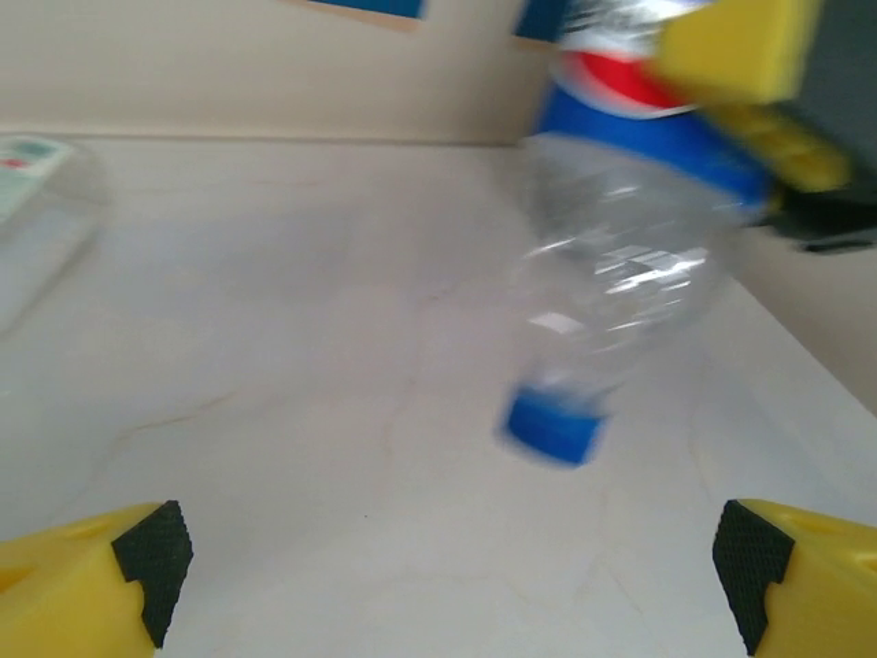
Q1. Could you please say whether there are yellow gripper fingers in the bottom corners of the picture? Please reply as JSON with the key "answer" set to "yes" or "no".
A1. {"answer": "yes"}

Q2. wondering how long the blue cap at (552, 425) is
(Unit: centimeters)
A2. 2.8

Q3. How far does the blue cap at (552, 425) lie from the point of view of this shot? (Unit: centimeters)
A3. 16.4

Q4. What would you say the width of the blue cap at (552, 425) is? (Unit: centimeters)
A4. 1.7

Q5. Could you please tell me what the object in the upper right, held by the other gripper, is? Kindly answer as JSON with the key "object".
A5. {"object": "plastic bottle"}

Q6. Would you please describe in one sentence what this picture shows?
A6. A clear plastic bottle with a Pepsi label and a blue cap is held upside down by a yellow and black gripper over a pale marbled surface, with another clear item partly visible at the left and two yellow and black gripper fingers in the lower corners.

